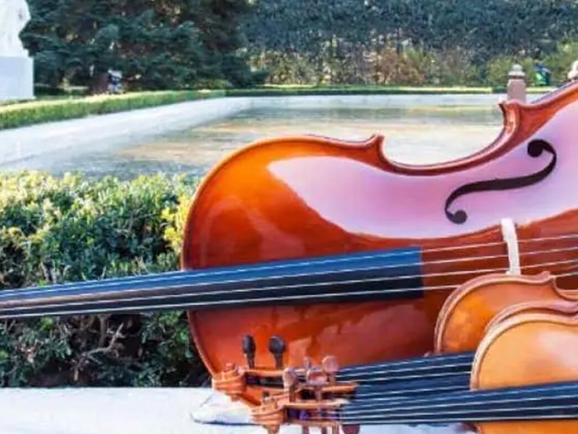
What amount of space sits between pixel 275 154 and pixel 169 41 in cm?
2063

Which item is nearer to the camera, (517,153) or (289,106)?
(517,153)

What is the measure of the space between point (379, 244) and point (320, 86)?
26.8m

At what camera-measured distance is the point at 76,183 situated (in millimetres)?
3846

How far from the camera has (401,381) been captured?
6.87 ft

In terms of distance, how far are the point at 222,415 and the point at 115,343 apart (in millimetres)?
825

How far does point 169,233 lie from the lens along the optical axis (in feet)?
10.8

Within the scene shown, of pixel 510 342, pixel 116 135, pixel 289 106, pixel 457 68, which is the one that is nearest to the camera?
pixel 510 342

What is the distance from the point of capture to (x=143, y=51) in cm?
2286

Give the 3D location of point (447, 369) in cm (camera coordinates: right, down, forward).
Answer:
(28, 27, 208)

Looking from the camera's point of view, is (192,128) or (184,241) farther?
(192,128)

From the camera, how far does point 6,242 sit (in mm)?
3304

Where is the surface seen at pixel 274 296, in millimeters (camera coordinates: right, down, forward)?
(-29, 153, 2228)

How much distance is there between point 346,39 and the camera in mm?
30413

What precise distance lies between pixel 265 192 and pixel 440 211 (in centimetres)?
35

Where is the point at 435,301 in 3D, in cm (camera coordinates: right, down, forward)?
(29, 17, 226)

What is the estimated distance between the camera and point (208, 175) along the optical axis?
2323mm

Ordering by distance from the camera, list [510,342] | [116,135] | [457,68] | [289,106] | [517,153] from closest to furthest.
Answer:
[510,342] < [517,153] < [116,135] < [289,106] < [457,68]

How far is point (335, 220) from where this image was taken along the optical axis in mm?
2313

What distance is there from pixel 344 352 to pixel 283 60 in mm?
28600

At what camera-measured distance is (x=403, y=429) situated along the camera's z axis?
7.39 ft

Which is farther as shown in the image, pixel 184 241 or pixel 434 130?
pixel 434 130

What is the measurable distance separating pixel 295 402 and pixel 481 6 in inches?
1153
